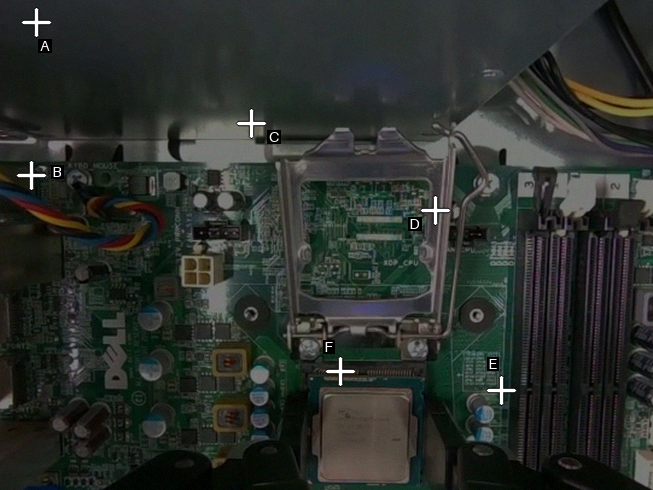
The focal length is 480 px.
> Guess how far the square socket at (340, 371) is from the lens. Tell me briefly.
Approximately 6.1 inches.
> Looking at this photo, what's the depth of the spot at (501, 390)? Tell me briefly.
It's roughly 6.2 inches from the lens.
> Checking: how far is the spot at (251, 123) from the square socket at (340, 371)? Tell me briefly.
roughly 3.2 inches
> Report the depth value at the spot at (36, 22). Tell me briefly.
I'd estimate 2.7 inches.
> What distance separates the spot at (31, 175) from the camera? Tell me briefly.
6.3 inches from the camera.
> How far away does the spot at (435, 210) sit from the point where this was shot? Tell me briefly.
Close to 5.3 inches.
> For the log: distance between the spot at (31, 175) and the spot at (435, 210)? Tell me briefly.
Approximately 5.1 inches.
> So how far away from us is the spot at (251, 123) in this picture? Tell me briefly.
It's 5.3 inches away.
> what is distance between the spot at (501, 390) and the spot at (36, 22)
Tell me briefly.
Best guess: 6.1 inches.
